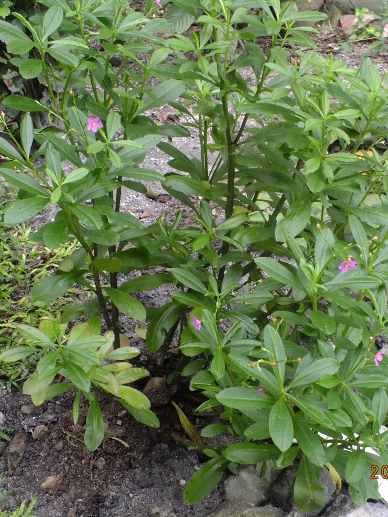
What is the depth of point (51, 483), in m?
1.890
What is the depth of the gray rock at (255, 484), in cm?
190.9
